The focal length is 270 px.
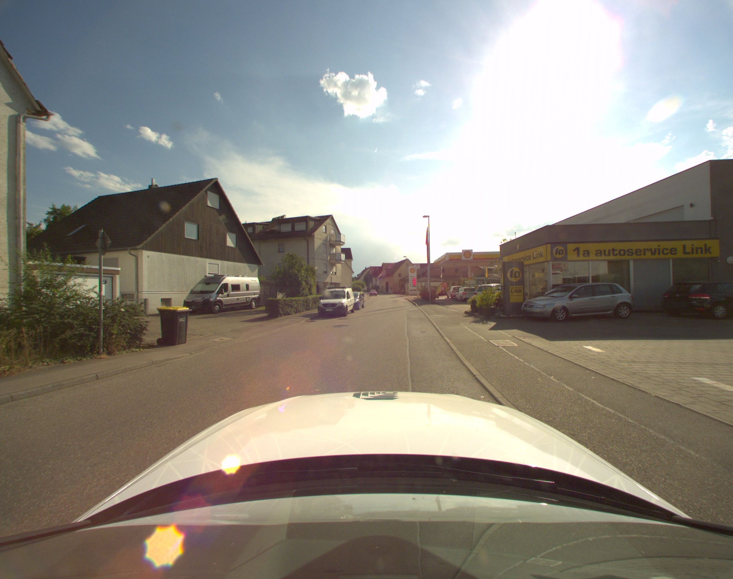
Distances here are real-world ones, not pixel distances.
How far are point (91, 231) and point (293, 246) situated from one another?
777 inches

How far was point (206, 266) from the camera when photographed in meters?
20.8

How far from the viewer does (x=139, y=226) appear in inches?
717

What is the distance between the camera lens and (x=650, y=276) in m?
12.9

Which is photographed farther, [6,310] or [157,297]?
[157,297]

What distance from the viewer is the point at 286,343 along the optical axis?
8027 mm

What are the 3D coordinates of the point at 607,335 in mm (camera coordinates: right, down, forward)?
(6951, 1374, 8079)

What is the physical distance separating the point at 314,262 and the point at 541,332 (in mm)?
30386

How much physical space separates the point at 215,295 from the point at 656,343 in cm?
2019

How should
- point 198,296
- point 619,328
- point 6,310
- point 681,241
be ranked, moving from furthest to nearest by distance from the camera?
1. point 198,296
2. point 681,241
3. point 619,328
4. point 6,310

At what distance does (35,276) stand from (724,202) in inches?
988

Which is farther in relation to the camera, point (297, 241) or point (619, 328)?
point (297, 241)

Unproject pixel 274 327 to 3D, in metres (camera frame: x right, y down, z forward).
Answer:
(-4.21, 1.71, 11.89)

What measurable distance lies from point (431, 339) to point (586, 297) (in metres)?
7.53

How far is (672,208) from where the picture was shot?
14424mm

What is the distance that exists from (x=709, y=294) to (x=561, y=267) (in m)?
10.7

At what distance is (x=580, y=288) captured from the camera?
1129cm

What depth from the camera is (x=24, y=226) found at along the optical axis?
744 centimetres

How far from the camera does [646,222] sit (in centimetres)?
1597

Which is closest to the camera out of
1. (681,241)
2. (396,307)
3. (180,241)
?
(681,241)

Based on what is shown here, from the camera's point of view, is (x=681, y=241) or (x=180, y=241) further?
(x=180, y=241)

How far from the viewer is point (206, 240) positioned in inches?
820

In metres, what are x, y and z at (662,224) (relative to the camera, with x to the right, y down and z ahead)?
(13.71, -2.93, 12.93)
